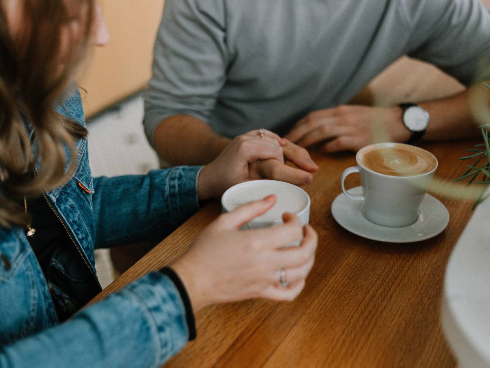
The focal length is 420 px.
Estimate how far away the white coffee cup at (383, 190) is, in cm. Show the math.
Endpoints: (341, 175), (433, 175)
Actual span ≈ 15.0 cm
Span in the image = 433 − 341 = 92 px
Distance = focal length × actual span / span in the image = 420 × 15.0 / 92 = 68.5 cm
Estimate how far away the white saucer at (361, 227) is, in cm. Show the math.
Endpoints: (332, 217), (449, 219)
Actual span ≈ 19.3 cm
Span in the image = √((449 − 332)² + (219 − 217)²) = 117 px
Distance = focal length × actual span / span in the image = 420 × 19.3 / 117 = 69.3 cm
